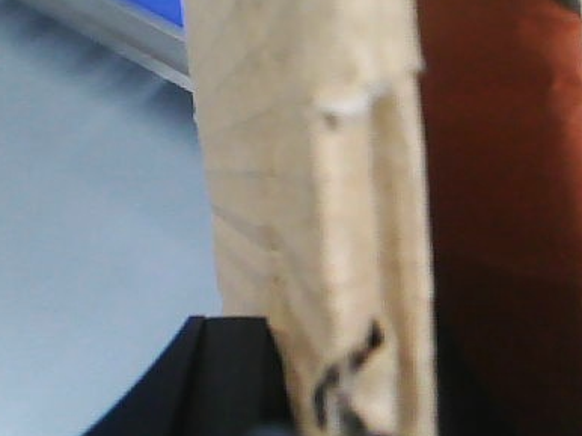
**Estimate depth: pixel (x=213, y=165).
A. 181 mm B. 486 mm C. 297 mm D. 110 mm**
A.

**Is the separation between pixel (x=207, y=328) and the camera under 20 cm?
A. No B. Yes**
B.

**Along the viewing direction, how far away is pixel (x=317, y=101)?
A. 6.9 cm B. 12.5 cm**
A.

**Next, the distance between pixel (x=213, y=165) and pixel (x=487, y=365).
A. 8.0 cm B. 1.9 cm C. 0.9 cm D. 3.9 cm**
A.

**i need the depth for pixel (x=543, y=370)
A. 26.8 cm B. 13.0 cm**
B.

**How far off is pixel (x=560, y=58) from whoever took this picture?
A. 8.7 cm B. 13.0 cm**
B.

